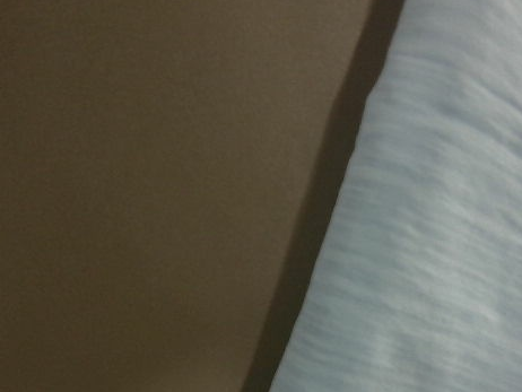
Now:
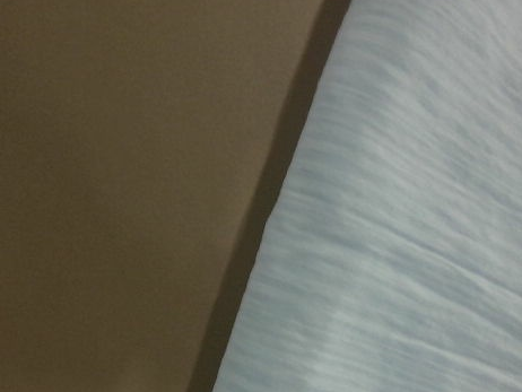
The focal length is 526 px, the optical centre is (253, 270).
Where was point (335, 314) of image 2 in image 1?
[451, 206]
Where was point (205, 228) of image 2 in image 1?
[300, 95]
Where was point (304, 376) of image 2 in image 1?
[415, 280]
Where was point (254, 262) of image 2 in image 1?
[357, 140]
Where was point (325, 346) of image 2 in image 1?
[440, 244]
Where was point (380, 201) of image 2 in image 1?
[504, 69]
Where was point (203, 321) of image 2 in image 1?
[298, 211]
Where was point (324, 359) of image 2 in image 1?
[438, 261]
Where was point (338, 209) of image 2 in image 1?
[458, 76]
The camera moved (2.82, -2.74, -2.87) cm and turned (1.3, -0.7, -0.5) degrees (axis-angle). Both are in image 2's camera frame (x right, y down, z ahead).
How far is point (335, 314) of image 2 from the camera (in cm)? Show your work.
In image 1: (451, 206)
Lens distortion: small
With the camera's turn undone = (451, 206) rotated by (-1.3, 0.7, 0.5) degrees = (458, 220)
Disparity in x = 458 - 335 = 123 px
Pixels from centre = 458 - 253 = 205 px
Depth = (focal length × move right - pixels from centre × move ahead) / disparity = (526 × 2.82 - 205 × (-2.87)) / 123 = (1483.32 - (-588.35)) / 123 = 2071.67 / 123 = 16.8 cm
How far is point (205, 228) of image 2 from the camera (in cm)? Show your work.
In image 1: (300, 95)
Lens distortion: small
With the camera's turn undone = (300, 95) rotated by (-1.3, 0.7, 0.5) degrees = (308, 108)
Disparity in y = 108 - 228 = -120 px
Pixels from centre = 108 - 270 = -162 px
Depth = (focal length × move down - pixels from centre × move ahead) / disparity = (526 × (-2.74) - (-162) × (-2.87)) / (-120) = (-1441.24 - 464.94) / (-120) = -1906.18 / (-120) = 15.9 cm
